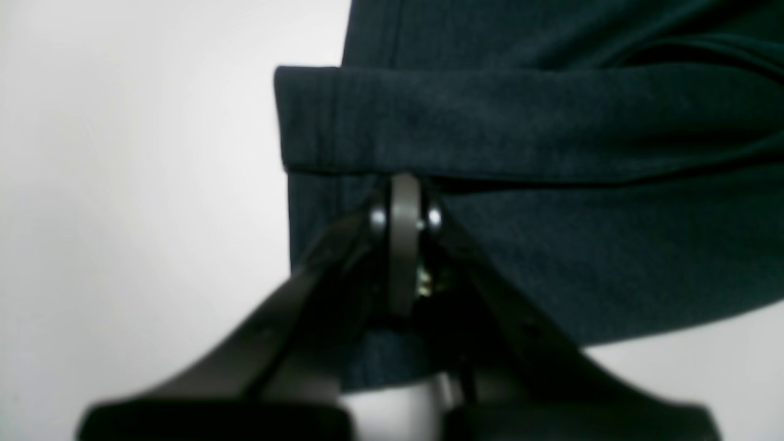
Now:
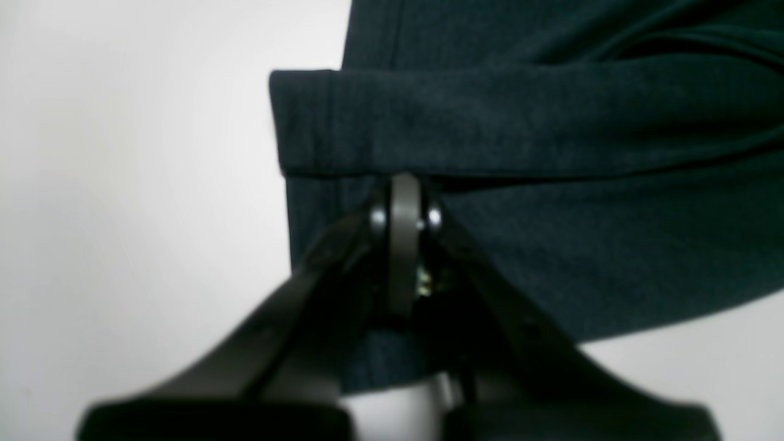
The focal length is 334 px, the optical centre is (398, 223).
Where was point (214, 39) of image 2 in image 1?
[190, 52]
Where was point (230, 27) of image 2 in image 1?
[206, 39]
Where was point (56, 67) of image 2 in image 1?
[33, 79]
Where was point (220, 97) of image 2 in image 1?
[195, 110]
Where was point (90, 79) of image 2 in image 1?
[67, 92]
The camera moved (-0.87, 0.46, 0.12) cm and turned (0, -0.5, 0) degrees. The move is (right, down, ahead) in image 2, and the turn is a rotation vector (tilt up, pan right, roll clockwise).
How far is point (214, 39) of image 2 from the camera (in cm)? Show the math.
In image 1: (190, 52)
Lens distortion: small
Corrected for the turn = (190, 52) rotated by (0, 0.5, 0) degrees = (194, 53)
Shift in x = 194 - 214 = -20 px
Pixels from centre = 194 - 398 = -204 px
Depth = (focal length * move right - pixels from centre * move ahead) / shift = (334 * (-0.87) - (-204) * 0.12) / (-20) = (-290.58 - (-24.48)) / (-20) = -266.1 / (-20) = 13.3 cm
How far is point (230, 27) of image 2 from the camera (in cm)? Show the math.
In image 1: (206, 39)
Lens distortion: small
Corrected for the turn = (206, 39) rotated by (0, 0.5, 0) degrees = (210, 40)
Shift in x = 210 - 230 = -20 px
Pixels from centre = 210 - 398 = -188 px
Depth = (focal length * move right - pixels from centre * move ahead) / shift = (334 * (-0.87) - (-188) * 0.12) / (-20) = (-290.58 - (-22.56)) / (-20) = -268.02 / (-20) = 13.4 cm
